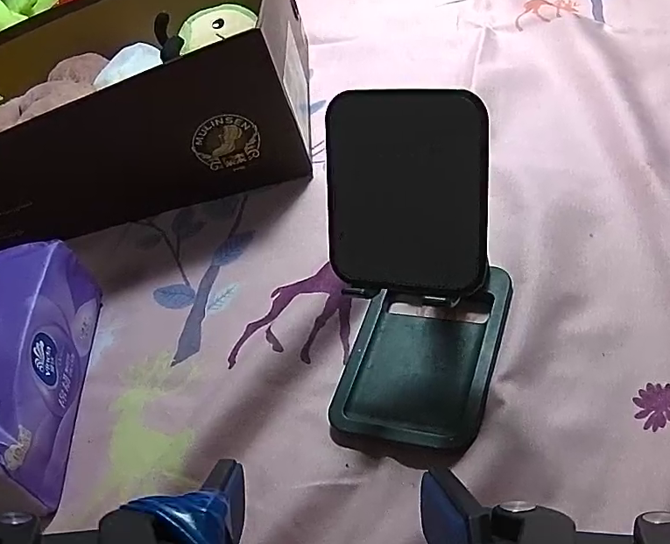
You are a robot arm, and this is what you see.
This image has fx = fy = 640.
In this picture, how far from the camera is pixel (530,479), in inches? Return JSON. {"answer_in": 10.0}
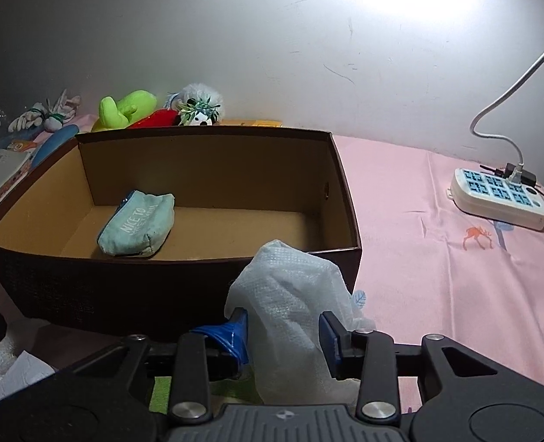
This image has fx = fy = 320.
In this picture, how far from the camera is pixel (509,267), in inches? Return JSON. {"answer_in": 12.1}
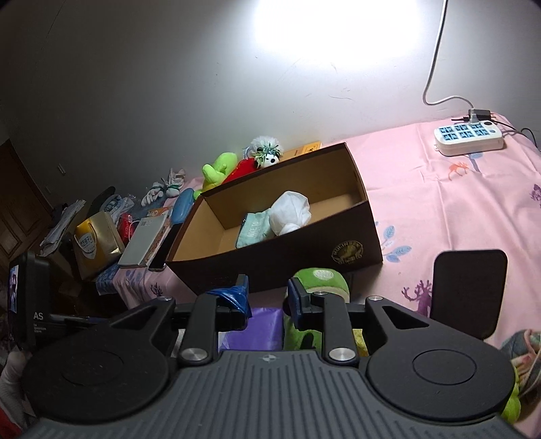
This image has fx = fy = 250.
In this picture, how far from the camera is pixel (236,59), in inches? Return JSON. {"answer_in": 24.6}
